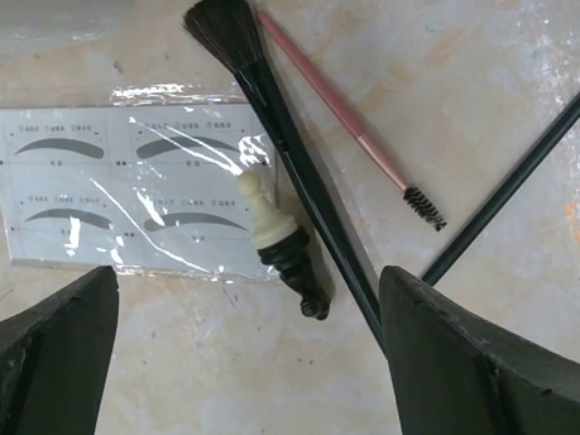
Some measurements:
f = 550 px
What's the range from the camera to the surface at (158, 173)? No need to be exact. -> 26 centimeters
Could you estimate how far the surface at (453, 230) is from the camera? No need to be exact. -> 23 centimeters
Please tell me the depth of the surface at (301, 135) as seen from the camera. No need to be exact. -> 24 centimeters
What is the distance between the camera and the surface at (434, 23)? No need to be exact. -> 21 centimeters
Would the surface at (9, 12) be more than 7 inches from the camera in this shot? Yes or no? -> no
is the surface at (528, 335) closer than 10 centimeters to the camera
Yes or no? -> no
